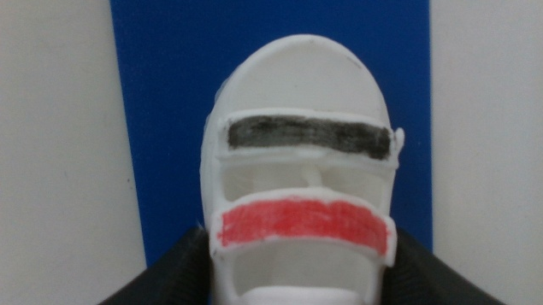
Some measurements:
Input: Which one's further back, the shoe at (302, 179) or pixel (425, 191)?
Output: pixel (425, 191)
